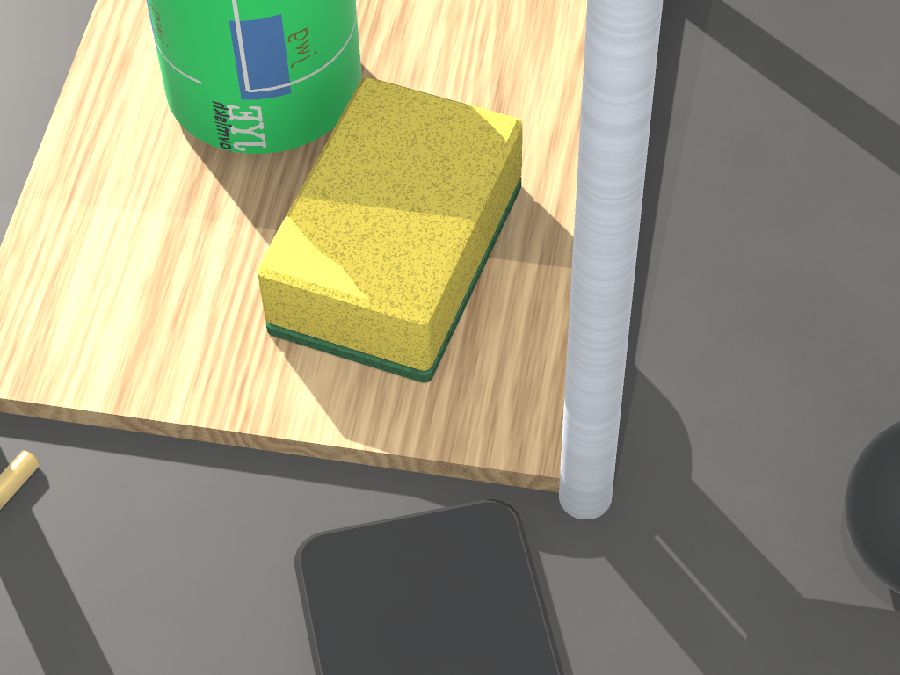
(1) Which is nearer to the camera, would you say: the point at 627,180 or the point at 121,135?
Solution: point at 627,180
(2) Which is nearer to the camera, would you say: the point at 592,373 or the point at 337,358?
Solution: point at 592,373
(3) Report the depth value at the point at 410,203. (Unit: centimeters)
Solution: 61.3
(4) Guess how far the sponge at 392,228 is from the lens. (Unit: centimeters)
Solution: 60.7
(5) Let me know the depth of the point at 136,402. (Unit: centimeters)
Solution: 61.4
